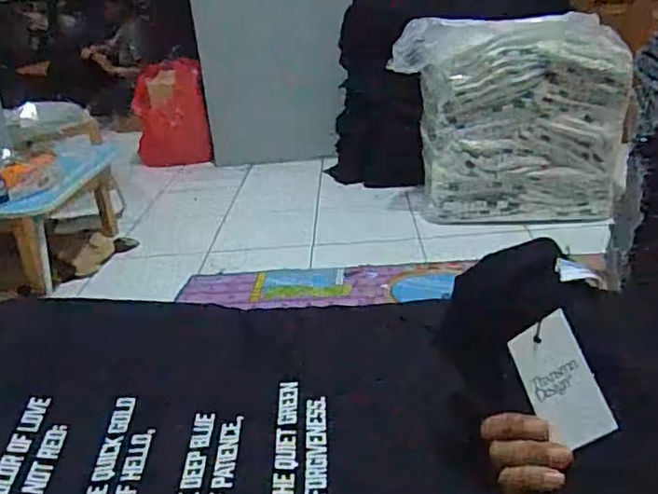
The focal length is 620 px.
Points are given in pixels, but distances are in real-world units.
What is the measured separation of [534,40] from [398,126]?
737 millimetres

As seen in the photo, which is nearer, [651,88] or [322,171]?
[651,88]

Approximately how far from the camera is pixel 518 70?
5.293ft

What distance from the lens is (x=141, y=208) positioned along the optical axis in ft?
7.075

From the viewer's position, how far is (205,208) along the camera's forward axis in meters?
2.148

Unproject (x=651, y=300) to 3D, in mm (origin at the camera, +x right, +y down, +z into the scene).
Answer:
(599, 100, 1147)

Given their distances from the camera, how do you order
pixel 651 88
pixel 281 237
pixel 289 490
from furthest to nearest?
1. pixel 281 237
2. pixel 651 88
3. pixel 289 490

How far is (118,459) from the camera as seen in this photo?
495 millimetres

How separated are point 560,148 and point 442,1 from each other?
2.613 ft

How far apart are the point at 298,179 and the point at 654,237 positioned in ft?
4.860

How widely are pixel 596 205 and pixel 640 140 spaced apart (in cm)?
64.7

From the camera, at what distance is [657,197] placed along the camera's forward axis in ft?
3.604

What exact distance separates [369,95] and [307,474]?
1941 mm

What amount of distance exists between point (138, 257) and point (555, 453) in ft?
5.289

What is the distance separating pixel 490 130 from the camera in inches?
65.18

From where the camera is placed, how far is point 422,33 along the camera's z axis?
1.714 meters

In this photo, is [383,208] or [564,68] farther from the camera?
[383,208]

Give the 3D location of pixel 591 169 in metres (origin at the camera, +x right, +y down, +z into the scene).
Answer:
(0.716, -0.212, 1.682)

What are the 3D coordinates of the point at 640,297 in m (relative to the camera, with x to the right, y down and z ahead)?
(0.584, 0.095, 1.155)

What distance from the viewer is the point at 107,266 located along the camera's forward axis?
1.795 meters

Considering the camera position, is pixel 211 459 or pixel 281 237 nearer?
pixel 211 459

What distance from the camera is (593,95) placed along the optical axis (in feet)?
5.330

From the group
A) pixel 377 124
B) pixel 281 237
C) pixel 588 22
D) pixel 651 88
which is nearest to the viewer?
pixel 651 88
